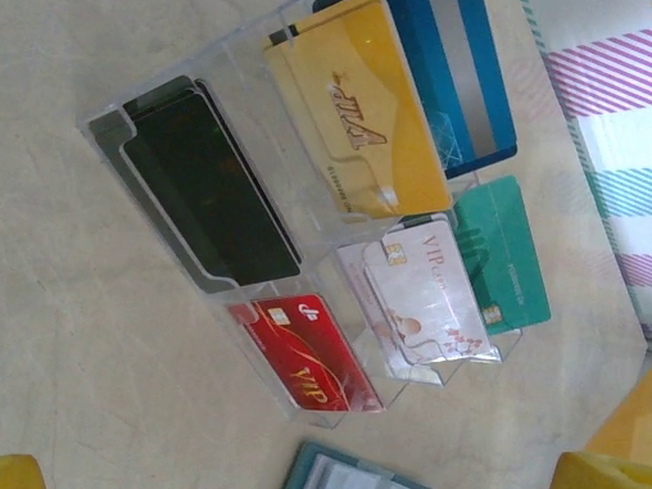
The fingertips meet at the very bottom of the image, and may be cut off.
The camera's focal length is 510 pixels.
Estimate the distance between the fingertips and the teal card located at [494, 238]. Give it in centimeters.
The fingertips are 18.3cm from the teal card located at [494, 238].
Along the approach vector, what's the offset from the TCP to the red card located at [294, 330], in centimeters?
Around 14.9cm to go.
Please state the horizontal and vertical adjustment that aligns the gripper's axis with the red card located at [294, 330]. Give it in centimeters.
In the tool frame, pointing the fingers straight at the red card located at [294, 330] calls for a shift of 0.1cm right and 5.6cm down.
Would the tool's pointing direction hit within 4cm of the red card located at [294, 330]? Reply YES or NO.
NO
